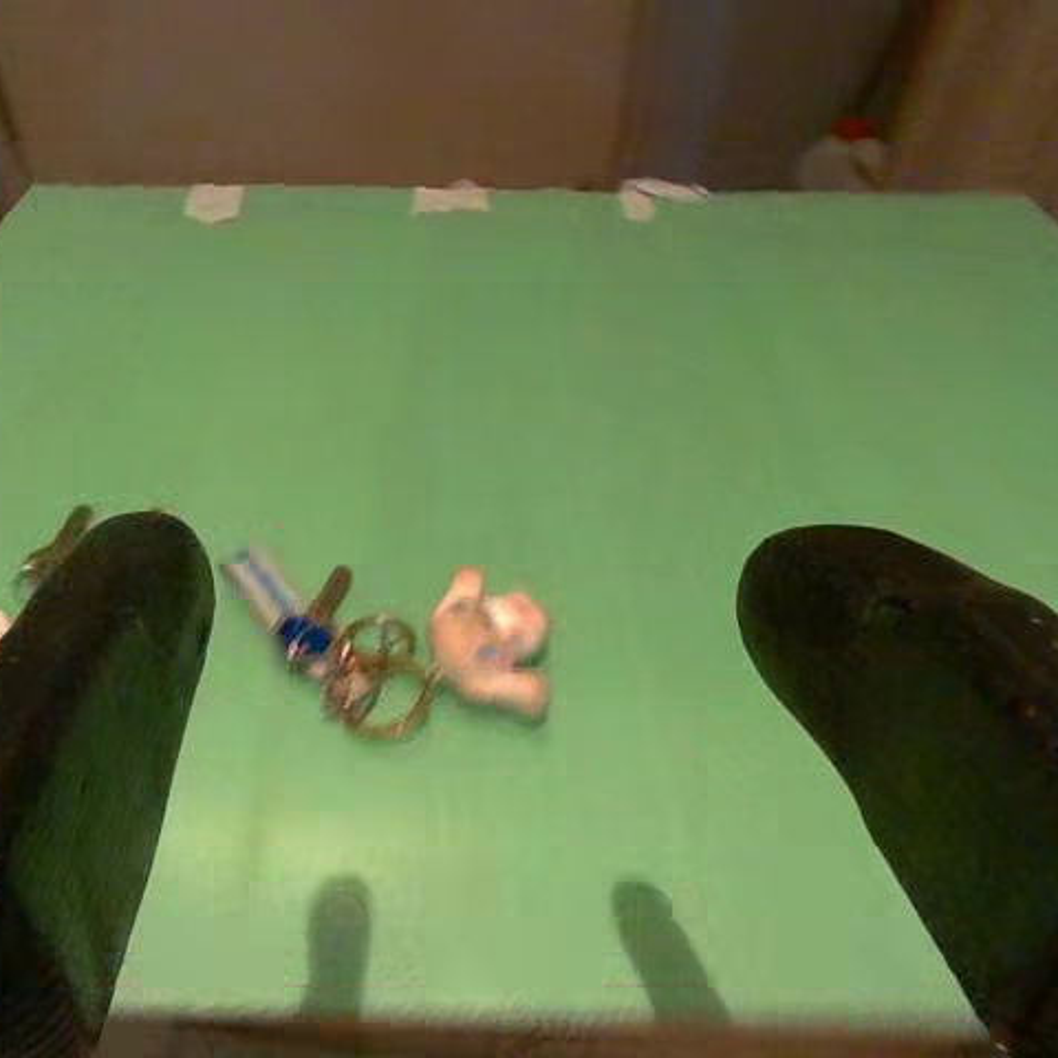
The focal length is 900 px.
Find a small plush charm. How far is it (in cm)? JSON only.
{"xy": [486, 638], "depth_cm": 27.1}
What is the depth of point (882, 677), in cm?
7.9
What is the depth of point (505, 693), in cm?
27.1
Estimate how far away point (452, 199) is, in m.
0.530
